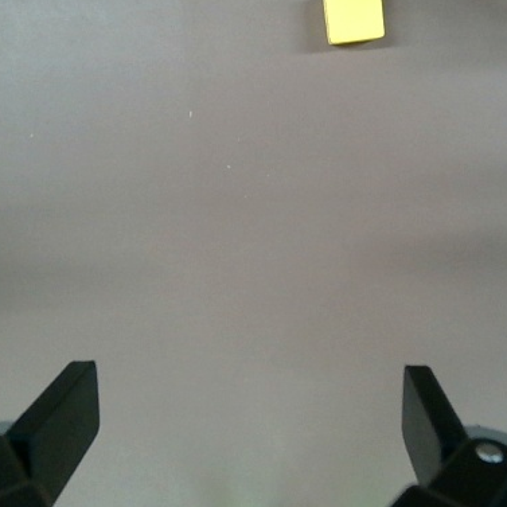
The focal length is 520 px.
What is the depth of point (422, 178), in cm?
55.2
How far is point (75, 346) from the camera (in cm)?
60.9
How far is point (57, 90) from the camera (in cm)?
54.1
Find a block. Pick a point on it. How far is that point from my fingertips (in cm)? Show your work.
Where the fingertips would meet: pixel (255, 378), depth: about 16.4 cm
Block: pixel (354, 4), depth: about 46.5 cm
Ahead = object depth - fingertip depth = 46.5 - 16.4 = 30.1 cm
Right of the fingertips: about 6.9 cm
Down from the fingertips: about -22.5 cm
Straight-line distance = sqrt(ahead^2 + right^2 + down^2) = sqrt(30.1^2 + 6.9^2 + (-22.5)^2) = 38.2 cm
